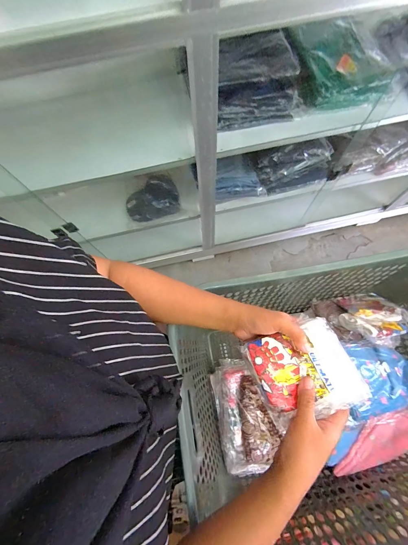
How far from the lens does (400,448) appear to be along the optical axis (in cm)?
54.4

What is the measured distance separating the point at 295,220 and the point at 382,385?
97.7 cm

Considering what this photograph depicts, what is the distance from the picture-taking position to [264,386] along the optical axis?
0.325 metres

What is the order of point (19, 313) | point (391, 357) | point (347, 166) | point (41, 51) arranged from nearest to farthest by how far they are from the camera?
point (19, 313) < point (41, 51) < point (391, 357) < point (347, 166)

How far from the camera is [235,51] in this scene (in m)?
0.669

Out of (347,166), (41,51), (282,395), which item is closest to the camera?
(282,395)

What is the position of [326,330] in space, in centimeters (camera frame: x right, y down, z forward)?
(16.5, 7.7, 33.4)

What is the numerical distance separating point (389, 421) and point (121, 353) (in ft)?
1.838

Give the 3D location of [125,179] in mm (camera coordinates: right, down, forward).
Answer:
(-334, -393, 1053)

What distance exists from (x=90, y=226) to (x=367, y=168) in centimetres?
124.0

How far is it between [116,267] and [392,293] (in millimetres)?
608

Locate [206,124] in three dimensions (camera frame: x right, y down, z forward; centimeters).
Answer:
(0.5, -35.8, 60.0)

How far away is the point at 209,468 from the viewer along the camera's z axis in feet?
1.494

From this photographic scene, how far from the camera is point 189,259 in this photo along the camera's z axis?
4.643 ft

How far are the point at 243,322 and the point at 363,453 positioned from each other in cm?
43.1

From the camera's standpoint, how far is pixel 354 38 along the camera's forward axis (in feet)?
2.514

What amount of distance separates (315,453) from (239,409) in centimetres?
33.0

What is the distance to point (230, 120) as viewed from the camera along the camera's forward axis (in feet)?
2.395

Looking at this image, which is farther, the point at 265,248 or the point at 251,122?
the point at 265,248

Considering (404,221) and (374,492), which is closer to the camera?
(374,492)

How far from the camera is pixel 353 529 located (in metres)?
0.396

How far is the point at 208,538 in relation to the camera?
0.924 feet

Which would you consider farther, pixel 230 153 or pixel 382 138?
pixel 382 138
